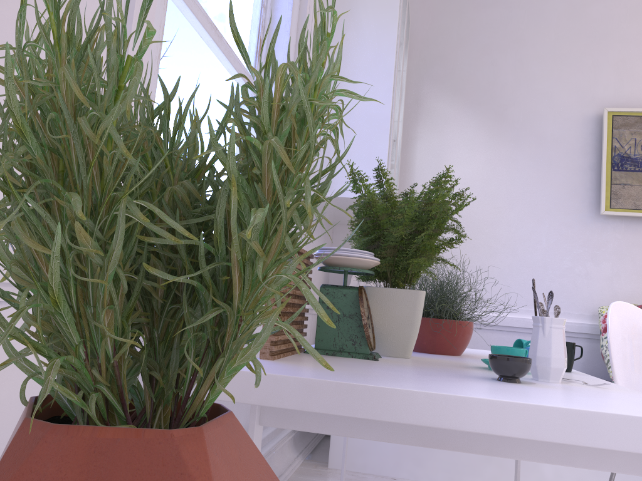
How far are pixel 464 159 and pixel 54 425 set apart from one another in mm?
3374

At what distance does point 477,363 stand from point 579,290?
202 centimetres

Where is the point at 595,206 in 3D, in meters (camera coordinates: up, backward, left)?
(0.20, -3.22, -1.59)

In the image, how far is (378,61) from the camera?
8.47ft

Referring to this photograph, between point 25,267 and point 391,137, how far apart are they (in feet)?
7.87

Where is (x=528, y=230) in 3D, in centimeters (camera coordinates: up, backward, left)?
(6, -327, -122)

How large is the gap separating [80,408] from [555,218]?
11.0ft

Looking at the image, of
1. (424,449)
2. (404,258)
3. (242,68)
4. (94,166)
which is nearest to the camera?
(94,166)

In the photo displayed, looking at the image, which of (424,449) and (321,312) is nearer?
(321,312)

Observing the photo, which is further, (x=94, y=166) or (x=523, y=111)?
(x=523, y=111)

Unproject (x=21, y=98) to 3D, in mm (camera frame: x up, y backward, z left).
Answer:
(71, -277, 150)

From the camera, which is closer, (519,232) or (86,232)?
(86,232)

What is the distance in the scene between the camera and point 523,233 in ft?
10.7

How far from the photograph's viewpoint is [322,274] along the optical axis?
3.23 metres

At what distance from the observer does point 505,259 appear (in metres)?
3.27

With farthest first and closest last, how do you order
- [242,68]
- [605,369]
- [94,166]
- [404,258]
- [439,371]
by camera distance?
1. [605,369]
2. [242,68]
3. [404,258]
4. [439,371]
5. [94,166]

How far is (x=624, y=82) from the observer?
3.28 meters

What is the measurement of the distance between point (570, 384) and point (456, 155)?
2.45 meters

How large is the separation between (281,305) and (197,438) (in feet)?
0.21

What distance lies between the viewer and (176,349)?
271mm

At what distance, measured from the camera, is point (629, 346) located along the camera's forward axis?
192 centimetres

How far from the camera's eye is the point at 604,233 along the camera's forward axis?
3.19m

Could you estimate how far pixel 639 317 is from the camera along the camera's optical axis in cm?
196
